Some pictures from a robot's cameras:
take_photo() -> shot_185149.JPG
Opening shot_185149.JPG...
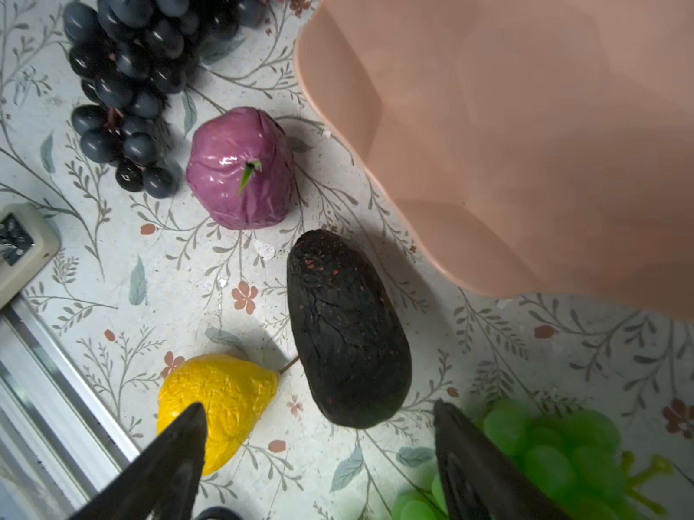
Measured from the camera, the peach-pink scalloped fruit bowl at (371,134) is 13.1 cm away.
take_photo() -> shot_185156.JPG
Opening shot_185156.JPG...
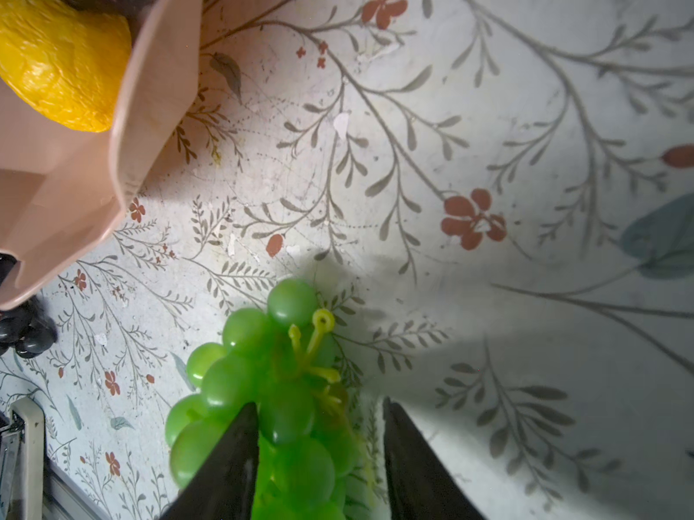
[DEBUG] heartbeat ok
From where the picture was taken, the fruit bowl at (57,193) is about 14.3 cm away.
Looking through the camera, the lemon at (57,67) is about 10.7 cm away.
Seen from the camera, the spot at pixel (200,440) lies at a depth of 9.0 cm.
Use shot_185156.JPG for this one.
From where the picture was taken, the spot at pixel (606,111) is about 8.4 cm away.
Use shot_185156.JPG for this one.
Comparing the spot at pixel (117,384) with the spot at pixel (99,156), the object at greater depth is the spot at pixel (117,384).
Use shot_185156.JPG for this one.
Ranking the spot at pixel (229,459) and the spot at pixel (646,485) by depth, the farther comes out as the spot at pixel (646,485).
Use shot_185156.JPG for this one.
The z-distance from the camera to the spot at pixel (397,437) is 8.4 cm.
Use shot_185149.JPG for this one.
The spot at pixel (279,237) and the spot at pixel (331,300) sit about 6.9 cm from each other.
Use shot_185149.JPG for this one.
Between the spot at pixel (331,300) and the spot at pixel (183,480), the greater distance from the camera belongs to the spot at pixel (331,300).
